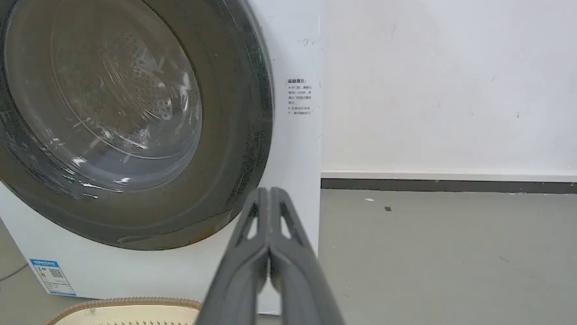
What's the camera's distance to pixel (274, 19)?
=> It's roughly 36.9 cm from the lens.
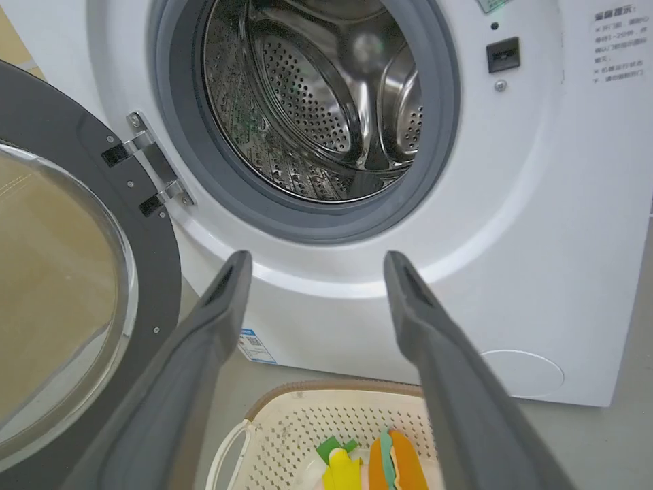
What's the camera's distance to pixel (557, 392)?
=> It's roughly 44.7 cm from the lens.
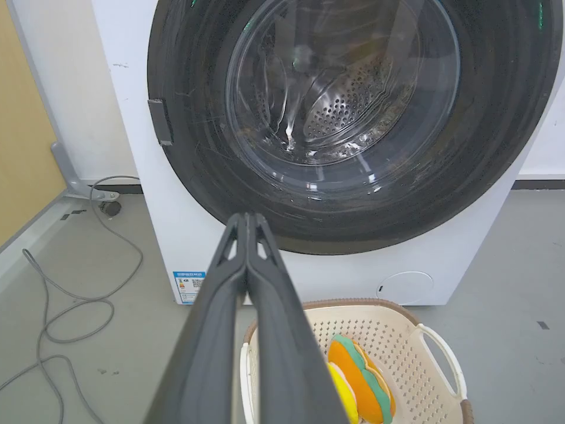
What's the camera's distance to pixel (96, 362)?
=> It's roughly 56.9 cm from the lens.
